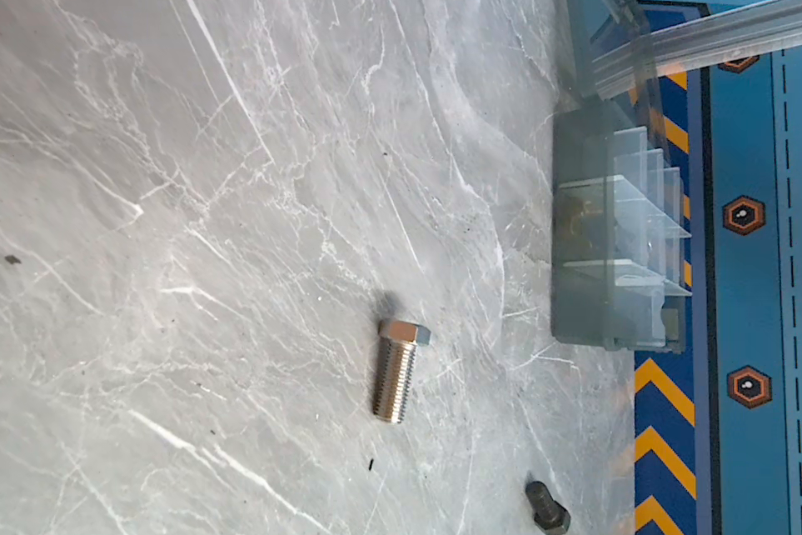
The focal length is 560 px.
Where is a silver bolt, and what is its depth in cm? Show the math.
Pixel: (405, 337)
Opposite edges: (376, 416), (408, 323)
Apparent span = √((408 - 376)² + (416 - 323)²) = 98 px
True span ≈ 4.9 cm
Depth = focal length · true span / apparent span = 560 · 4.9 / 98 = 28.0 cm
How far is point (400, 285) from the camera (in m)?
0.32
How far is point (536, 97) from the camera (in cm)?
48.1
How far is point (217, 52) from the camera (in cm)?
23.0
